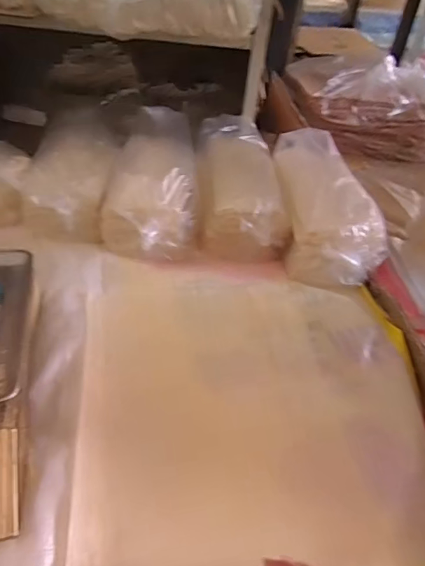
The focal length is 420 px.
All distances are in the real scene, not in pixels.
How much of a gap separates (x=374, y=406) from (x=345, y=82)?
0.891 meters

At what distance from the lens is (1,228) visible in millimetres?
710

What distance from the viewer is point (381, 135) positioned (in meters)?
1.142

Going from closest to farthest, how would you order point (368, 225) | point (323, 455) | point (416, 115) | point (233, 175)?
point (323, 455) < point (368, 225) < point (233, 175) < point (416, 115)

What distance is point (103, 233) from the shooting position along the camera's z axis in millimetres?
683

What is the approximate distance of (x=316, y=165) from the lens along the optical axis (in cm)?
73.5

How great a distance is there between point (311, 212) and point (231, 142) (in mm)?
224

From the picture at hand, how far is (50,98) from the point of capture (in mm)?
1199

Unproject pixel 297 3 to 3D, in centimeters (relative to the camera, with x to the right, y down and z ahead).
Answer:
(24.2, -79.4, 122.3)

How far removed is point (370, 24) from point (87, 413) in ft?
6.601

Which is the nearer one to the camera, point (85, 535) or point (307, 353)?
point (85, 535)

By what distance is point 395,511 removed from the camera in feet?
1.491

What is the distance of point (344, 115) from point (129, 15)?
0.608m

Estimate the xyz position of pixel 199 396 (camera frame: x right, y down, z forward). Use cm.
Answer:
(-1.6, 14.3, 52.8)

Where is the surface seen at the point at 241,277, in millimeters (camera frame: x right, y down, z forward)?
(47, -9, 682)

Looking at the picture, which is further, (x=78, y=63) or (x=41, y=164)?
(x=78, y=63)

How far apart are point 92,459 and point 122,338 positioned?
6.72 inches

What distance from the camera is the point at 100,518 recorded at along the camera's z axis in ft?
1.342

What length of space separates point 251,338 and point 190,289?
12.7cm

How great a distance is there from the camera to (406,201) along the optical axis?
890 mm

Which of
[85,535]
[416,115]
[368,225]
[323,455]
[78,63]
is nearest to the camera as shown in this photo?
[85,535]

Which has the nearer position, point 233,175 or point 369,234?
point 369,234

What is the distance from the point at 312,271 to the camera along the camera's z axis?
27.15 inches
